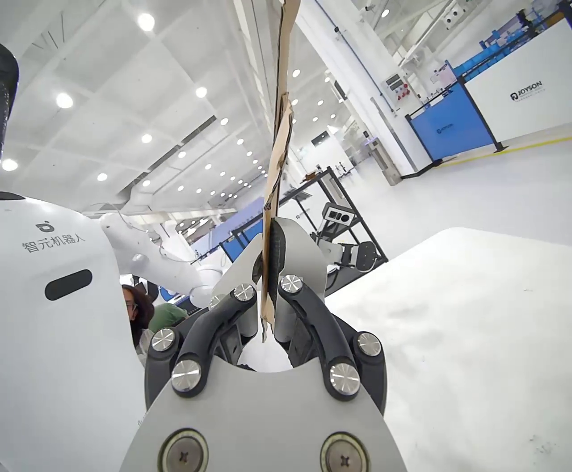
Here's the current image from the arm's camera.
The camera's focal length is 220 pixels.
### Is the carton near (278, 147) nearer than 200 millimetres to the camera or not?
Yes

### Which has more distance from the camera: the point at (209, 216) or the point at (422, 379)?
The point at (209, 216)

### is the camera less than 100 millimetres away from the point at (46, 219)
No

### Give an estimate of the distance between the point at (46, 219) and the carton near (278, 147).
343 millimetres

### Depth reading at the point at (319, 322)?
73 millimetres

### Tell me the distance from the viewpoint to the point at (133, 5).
1983 millimetres

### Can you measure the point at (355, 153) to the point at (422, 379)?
5545 millimetres

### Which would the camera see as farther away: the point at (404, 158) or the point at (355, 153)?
The point at (355, 153)

